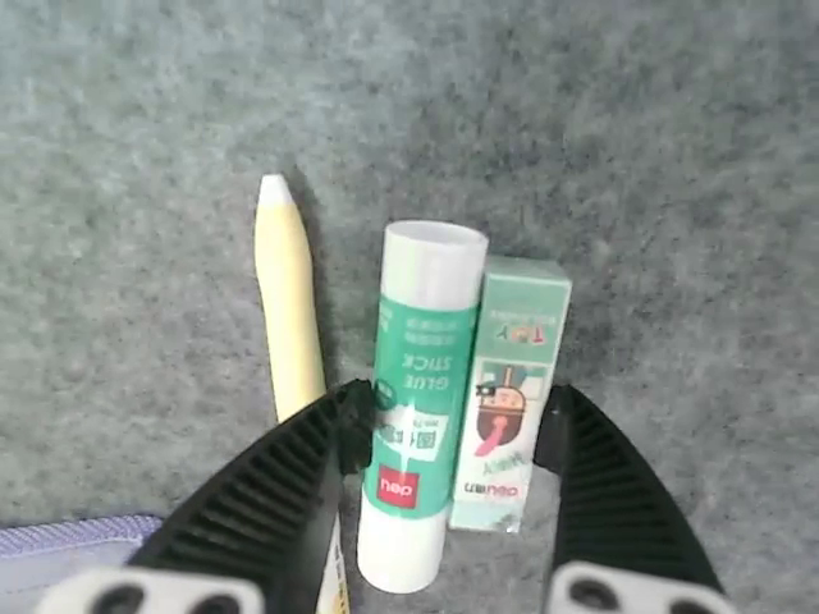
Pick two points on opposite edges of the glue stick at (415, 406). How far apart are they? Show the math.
Real size: about 1.8 cm
Edge pixels: (378, 402), (460, 413)
Size in the image = sqrt((460 - 378)^2 + (413 - 402)^2) = 83 px
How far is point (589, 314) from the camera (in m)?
0.121
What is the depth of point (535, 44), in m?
0.105
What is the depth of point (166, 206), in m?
0.118
